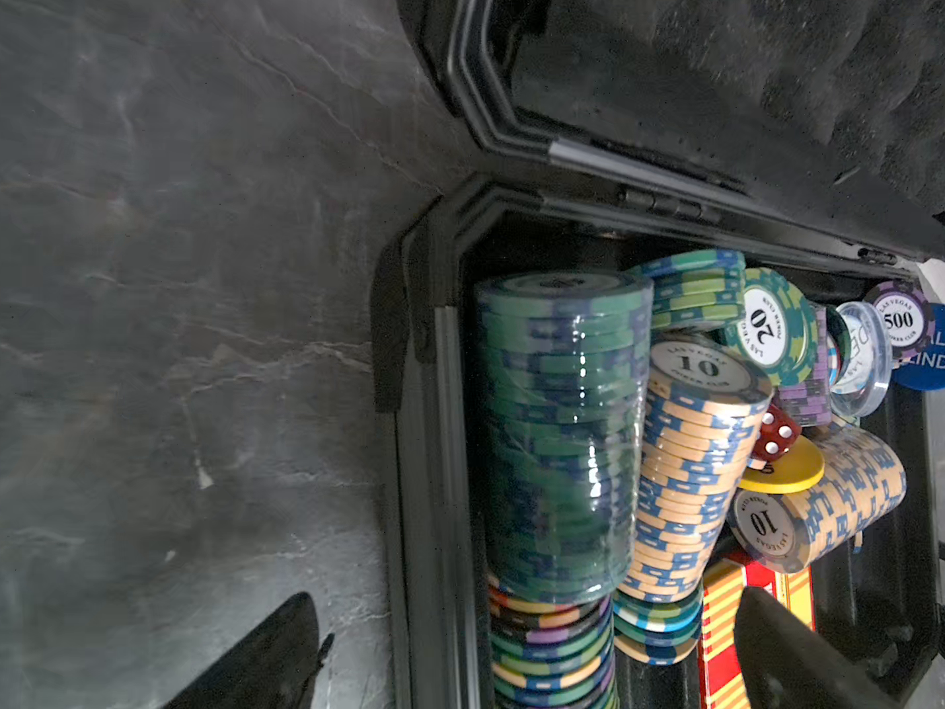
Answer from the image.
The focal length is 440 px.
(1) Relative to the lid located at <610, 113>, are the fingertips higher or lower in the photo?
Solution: Lower.
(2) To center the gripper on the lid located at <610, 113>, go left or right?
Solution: Right.
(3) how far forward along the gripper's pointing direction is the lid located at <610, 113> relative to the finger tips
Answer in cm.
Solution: 5.1 cm.
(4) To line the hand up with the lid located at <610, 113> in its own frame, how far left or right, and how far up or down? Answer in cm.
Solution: Right: 1.9 cm, up: 9.2 cm.
